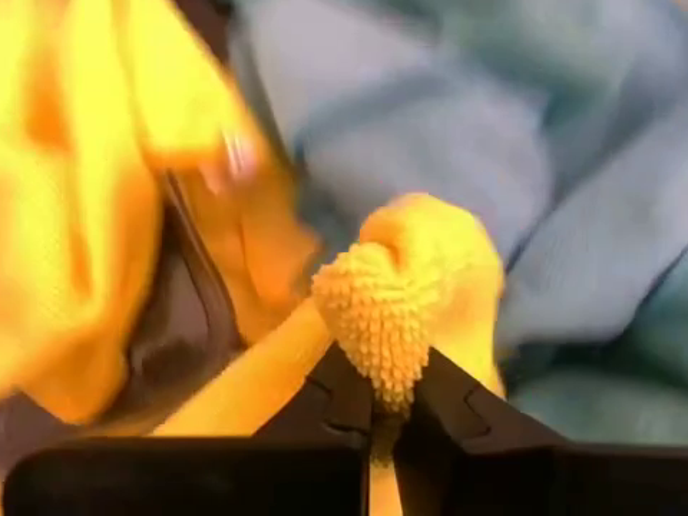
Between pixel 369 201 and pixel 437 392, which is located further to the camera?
pixel 369 201

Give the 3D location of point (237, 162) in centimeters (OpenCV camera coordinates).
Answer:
(-4.4, -3.9, 18.9)

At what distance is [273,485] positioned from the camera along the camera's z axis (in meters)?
0.035

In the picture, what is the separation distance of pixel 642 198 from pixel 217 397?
0.194 meters

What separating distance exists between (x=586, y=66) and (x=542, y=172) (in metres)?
0.052

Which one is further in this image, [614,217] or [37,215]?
[614,217]

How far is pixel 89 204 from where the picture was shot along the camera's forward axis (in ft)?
0.557

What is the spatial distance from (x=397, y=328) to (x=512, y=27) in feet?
0.610

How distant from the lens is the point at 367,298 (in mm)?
80

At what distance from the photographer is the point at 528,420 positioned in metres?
0.063

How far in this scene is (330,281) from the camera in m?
0.083

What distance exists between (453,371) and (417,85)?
157 millimetres

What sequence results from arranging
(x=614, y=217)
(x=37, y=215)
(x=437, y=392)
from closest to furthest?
(x=437, y=392), (x=37, y=215), (x=614, y=217)

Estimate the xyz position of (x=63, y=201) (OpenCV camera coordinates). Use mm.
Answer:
(-105, -21, 172)

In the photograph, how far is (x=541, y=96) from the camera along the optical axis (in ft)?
0.700

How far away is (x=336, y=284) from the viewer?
0.083 meters

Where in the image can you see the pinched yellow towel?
(402, 293)

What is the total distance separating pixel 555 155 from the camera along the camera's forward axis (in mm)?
214
